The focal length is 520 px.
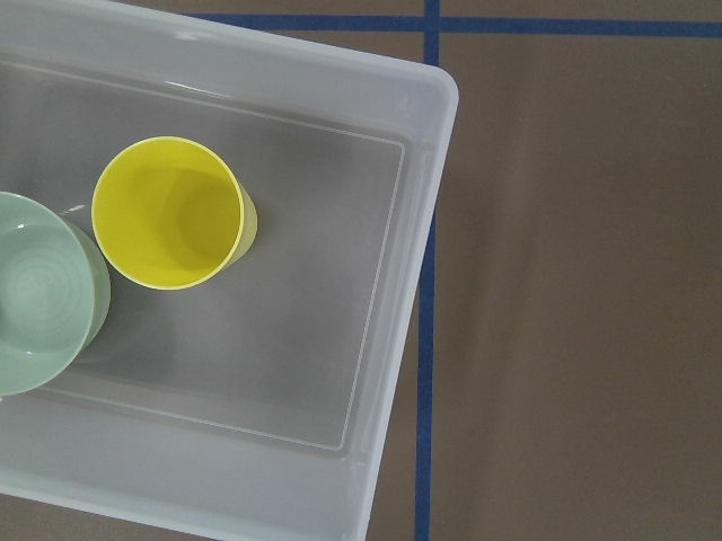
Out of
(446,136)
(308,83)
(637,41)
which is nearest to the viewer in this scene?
(446,136)

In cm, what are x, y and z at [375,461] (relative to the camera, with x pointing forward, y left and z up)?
(25.1, -0.6, -9.0)

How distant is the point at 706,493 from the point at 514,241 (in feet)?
0.698

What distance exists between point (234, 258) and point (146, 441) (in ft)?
0.457

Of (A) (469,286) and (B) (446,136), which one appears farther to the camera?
(A) (469,286)

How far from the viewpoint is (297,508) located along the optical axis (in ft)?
0.953

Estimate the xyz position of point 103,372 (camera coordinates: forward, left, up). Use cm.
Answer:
(35.3, 17.4, -6.7)

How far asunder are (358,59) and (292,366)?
0.198 m

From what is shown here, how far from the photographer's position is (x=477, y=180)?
0.345 metres

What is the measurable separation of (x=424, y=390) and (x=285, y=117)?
7.96 inches

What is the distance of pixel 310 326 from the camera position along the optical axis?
34.8 cm

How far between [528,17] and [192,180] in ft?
0.790

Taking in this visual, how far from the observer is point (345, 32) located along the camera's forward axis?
13.52 inches

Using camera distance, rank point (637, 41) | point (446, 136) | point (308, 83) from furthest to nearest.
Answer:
point (637, 41) > point (308, 83) > point (446, 136)

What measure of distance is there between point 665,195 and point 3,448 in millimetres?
439

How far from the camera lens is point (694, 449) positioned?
0.348 meters

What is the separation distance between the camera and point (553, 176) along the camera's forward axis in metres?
0.343

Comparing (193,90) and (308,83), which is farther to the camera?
(193,90)

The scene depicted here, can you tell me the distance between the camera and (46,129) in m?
0.347

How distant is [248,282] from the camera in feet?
1.143

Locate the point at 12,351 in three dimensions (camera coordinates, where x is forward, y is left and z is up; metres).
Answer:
(0.349, 0.233, -0.052)

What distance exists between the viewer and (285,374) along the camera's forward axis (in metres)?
0.350

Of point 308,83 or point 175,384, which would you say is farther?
point 175,384
